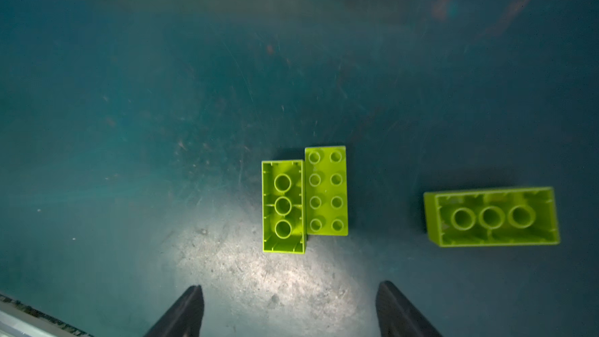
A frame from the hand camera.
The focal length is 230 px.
**Question:** If the green brick @ column 283, row 175 is dragged toward the green lego @ column 504, row 217, which side of the green brick @ column 283, row 175 leads, right or left?
A) left
B) right
**Answer:** B

**Question:** To tow the green lego @ column 504, row 217 further from the centre of the photo, which side of it should the rope be tied to, left or right?
A) left
B) right
**Answer:** B

